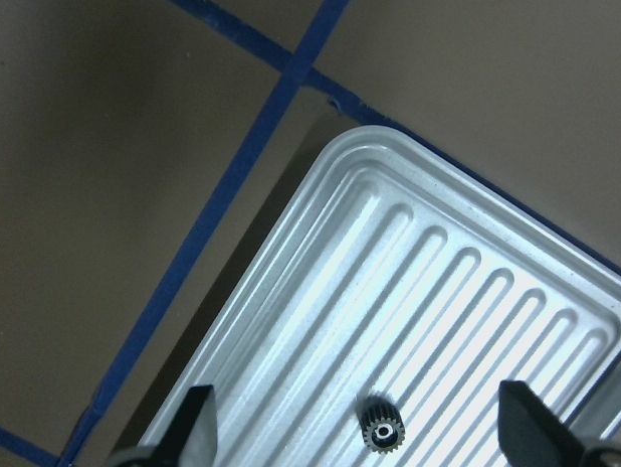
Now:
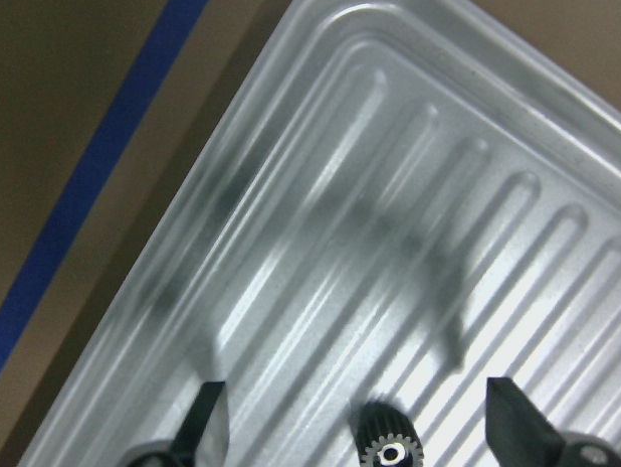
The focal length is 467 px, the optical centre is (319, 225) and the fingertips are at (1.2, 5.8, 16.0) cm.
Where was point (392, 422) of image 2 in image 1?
[384, 409]
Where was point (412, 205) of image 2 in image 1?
[396, 269]
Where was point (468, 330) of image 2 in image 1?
[435, 350]
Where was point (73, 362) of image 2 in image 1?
[187, 360]
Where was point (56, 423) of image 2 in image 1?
[171, 404]
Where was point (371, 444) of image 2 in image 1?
[370, 424]
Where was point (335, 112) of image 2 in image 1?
[346, 210]
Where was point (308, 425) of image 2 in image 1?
[329, 412]
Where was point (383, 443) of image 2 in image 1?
[378, 423]
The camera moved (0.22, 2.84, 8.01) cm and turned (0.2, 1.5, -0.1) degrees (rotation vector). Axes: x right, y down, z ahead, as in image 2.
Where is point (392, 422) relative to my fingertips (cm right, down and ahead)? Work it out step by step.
In image 1: (384, 409)
Lens distortion: small
Without the rotation = (384, 409) rotated by (-0.2, -1.5, 0.1) degrees = (371, 410)
Shift in x = 371 - 392 = -21 px
Pixels from centre = 371 - 319 = 52 px
Depth = (focal length · move right - pixels from centre · move ahead) / shift = (467 · 0.22 - 52 · 8.01) / (-21) = (102.74 - 416.52) / (-21) = -313.78 / (-21) = 14.9 cm
Right of the camera = (x - centre x) · depth / focal length = (392 - 319) · 14.9 / 467 = 2.3 cm
Down from the camera = (y - centre y) · depth / focal length = (422 - 225) · 14.9 / 467 = 6.3 cm
From the fingertips = (right, down, depth) - fingertips = (2.3, 6.3, 14.9) - (1.2, 5.8, 16.0) = (1.1, 0.5, -1.1) cm
Is that point where the fingertips would close? yes
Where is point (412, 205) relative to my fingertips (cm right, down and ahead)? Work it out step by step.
In image 1: (396, 269)
Lens distortion: small
Without the rotation = (396, 269) rotated by (-0.2, -1.5, 0.1) degrees = (383, 271)
Shift in y = 271 - 205 = 66 px
Pixels from centre = 271 - 225 = 46 px
Depth = (focal length · move down - pixels from centre · move ahead) / shift = (467 · 2.84 - 46 · 8.01) / 66 = (1326.28 - 368.46) / 66 = 957.82 / 66 = 14.5 cm
Right of the camera = (x - centre x) · depth / focal length = (412 - 319) · 14.5 / 467 = 2.9 cm
Down from the camera = (y - centre y) · depth / focal length = (205 - 225) · 14.5 / 467 = -0.6 cm
From the fingertips = (right, down, depth) - fingertips = (2.9, -0.6, 14.5) - (1.2, 5.8, 16.0) = (1.7, -6.4, -1.5) cm
Is that point where the fingertips would close? no
